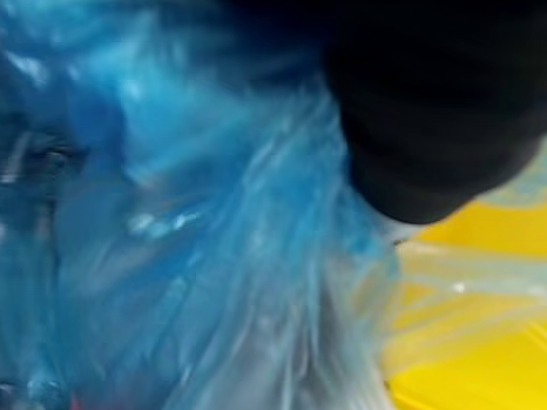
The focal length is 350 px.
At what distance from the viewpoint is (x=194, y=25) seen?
0.260 ft

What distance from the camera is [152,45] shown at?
8.3cm

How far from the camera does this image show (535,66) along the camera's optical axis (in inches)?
2.15

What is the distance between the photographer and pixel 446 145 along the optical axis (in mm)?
70

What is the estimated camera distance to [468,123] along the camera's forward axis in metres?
0.065

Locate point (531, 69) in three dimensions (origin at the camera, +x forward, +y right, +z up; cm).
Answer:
(5.5, 4.0, 2.1)

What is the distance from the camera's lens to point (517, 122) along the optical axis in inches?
2.48

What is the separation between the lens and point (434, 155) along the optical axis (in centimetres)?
7.2

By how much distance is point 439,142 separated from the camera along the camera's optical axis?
0.070 metres

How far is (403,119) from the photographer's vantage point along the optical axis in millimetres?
70
